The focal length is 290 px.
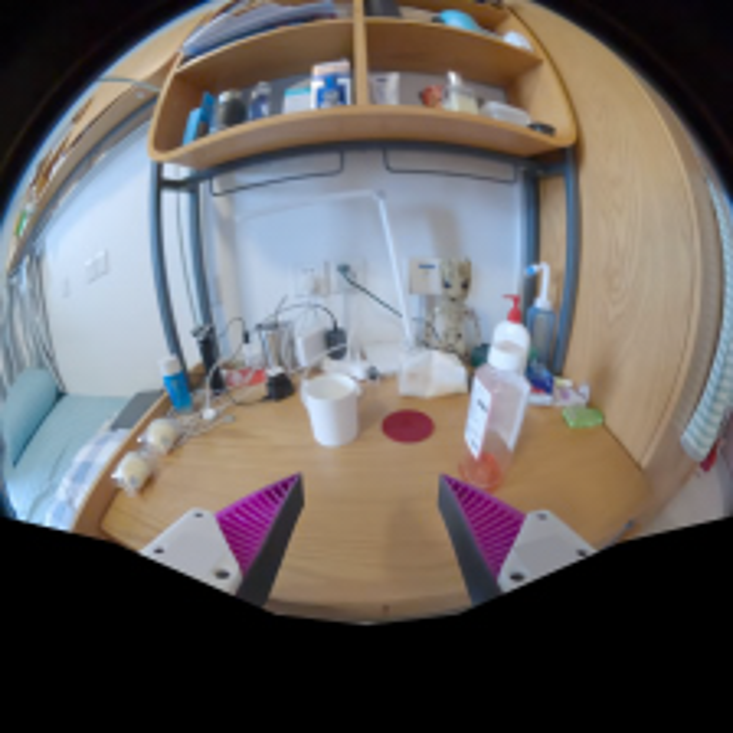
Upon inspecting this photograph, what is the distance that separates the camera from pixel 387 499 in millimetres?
333

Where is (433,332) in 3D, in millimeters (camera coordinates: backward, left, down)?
(-652, -153, -77)

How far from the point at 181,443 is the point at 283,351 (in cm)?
28.3

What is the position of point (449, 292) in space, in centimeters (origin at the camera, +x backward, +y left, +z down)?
(-53.1, -16.1, -14.2)

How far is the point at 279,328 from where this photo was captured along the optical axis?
0.575 meters

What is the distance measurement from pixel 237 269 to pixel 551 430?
2.522ft

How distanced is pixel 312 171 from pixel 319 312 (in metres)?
0.351

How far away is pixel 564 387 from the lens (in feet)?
1.628

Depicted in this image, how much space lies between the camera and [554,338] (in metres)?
0.522

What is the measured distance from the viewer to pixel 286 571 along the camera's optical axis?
0.239 m

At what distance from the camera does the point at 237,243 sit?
2.005 feet

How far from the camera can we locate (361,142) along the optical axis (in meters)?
0.418

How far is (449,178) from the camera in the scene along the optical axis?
55.5 centimetres

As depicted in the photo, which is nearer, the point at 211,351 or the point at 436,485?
the point at 436,485

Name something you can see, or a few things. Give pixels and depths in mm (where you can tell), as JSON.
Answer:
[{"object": "white cup", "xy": [332, 410], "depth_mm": 392}, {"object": "clear plastic bottle", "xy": [499, 400]}, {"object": "round red coaster", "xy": [407, 423], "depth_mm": 467}]

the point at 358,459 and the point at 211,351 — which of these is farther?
the point at 211,351

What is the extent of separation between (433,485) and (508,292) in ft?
1.842

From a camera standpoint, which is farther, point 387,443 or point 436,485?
point 387,443
